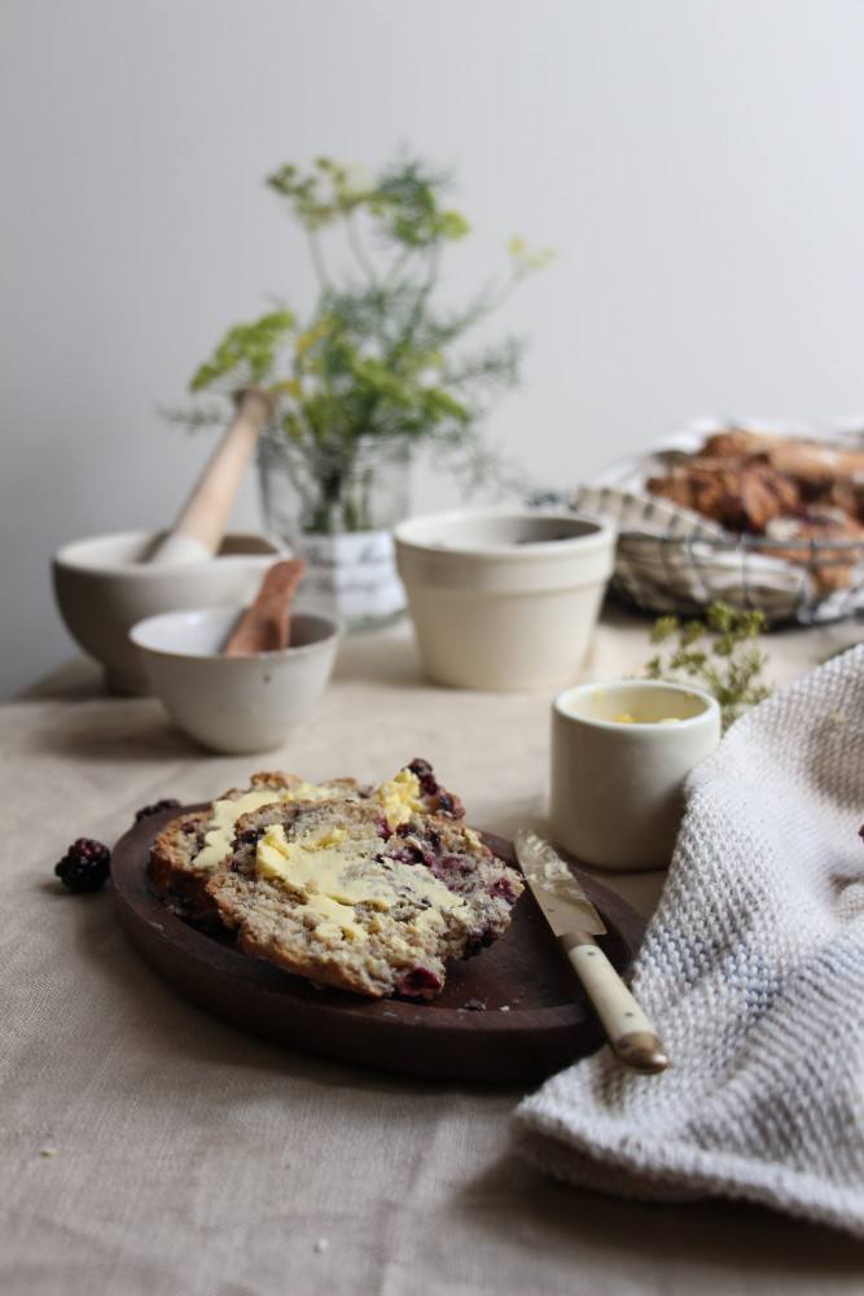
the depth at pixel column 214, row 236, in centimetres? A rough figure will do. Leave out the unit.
117

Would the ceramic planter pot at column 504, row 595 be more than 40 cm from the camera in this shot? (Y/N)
Y

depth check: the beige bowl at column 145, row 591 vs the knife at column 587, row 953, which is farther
beige bowl

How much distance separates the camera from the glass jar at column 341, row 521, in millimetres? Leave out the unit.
955

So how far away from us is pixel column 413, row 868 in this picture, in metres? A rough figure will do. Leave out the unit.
0.58

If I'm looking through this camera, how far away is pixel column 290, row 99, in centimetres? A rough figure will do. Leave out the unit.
114

